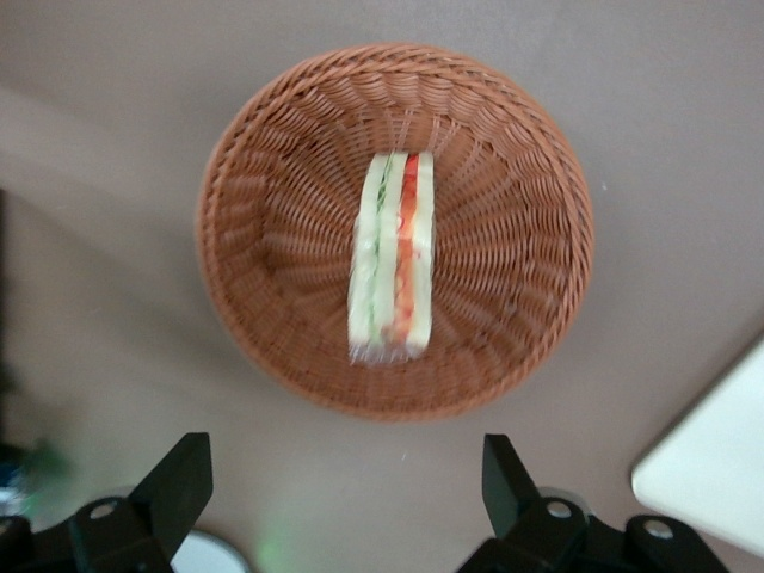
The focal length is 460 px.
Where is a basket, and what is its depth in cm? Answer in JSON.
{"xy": [245, 305], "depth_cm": 38.7}
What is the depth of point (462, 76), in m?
0.288
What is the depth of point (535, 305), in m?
0.368
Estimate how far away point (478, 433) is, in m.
0.471
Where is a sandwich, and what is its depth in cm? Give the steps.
Pixel: (393, 257)
Opposite edges: (353, 256), (434, 259)
Size in pixels = √((434 − 353)² + (259 − 256)²) = 81 px
Real size ≈ 5.3 cm
Depth = focal length × real size / size in pixels = 460 × 5.3 / 81 = 30.1 cm
